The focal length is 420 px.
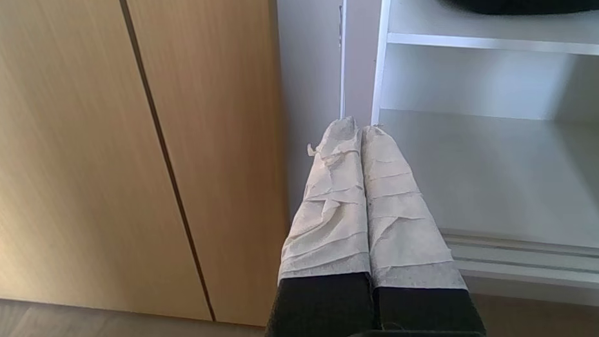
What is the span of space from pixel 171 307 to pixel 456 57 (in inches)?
39.23

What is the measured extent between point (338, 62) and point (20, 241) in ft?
2.09

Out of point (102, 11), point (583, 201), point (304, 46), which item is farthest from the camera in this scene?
point (583, 201)

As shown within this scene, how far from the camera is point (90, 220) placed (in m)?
0.69

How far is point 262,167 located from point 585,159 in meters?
1.03

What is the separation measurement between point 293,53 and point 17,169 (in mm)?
442

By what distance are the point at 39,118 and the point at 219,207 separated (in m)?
0.26

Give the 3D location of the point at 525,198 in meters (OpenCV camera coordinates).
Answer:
(0.573, 0.075, 1.042)

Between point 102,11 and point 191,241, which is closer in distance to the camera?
point 102,11

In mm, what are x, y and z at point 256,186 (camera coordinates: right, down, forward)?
(-59, 25, 591)

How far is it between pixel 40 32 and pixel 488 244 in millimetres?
921

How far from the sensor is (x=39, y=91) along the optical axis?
52.4 centimetres

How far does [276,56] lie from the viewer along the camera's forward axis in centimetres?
46.7

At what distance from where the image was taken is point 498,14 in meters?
0.73

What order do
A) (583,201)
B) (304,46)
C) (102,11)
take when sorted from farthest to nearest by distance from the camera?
(583,201) > (304,46) > (102,11)

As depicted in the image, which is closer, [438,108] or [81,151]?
[81,151]

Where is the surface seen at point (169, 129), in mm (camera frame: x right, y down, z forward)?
(-166, -50, 541)

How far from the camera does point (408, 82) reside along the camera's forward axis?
50.33 inches

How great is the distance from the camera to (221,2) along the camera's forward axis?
16.58 inches

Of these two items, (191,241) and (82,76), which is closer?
(82,76)

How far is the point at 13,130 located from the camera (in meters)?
0.58

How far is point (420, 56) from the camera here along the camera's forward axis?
121.5 cm

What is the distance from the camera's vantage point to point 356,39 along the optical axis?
1.949 feet
